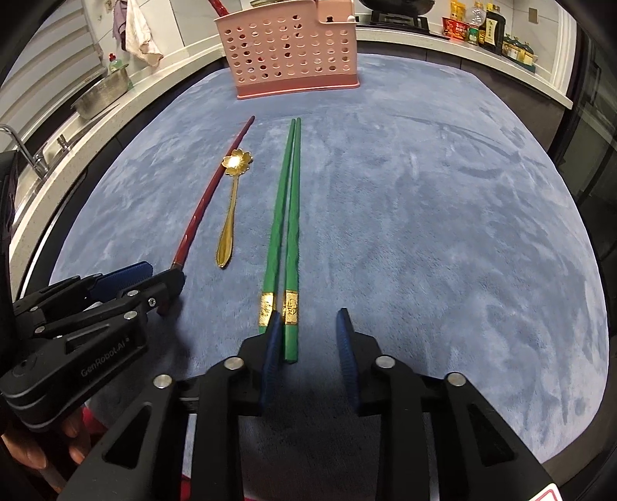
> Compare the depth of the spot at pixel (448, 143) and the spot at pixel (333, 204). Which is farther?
The spot at pixel (448, 143).
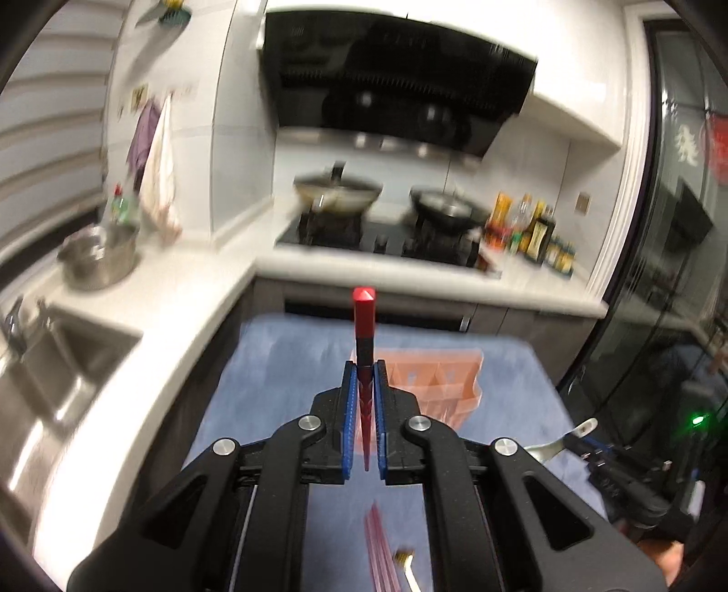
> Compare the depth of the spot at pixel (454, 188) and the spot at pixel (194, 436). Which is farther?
The spot at pixel (454, 188).
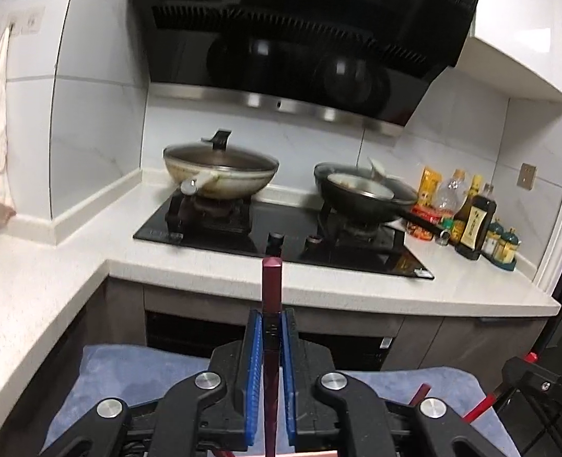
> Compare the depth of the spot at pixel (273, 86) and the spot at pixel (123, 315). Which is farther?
The spot at pixel (273, 86).
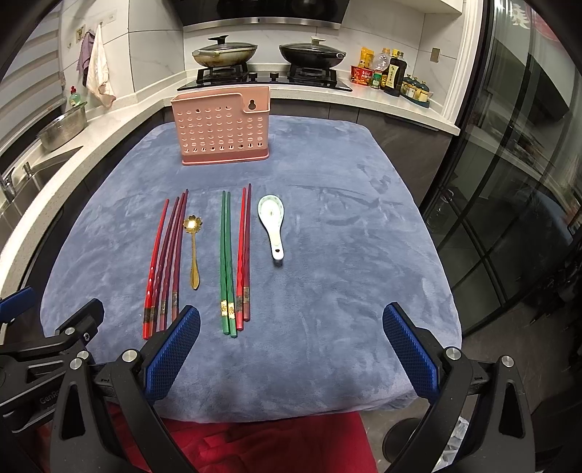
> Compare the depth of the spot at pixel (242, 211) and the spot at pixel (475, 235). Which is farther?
The spot at pixel (475, 235).
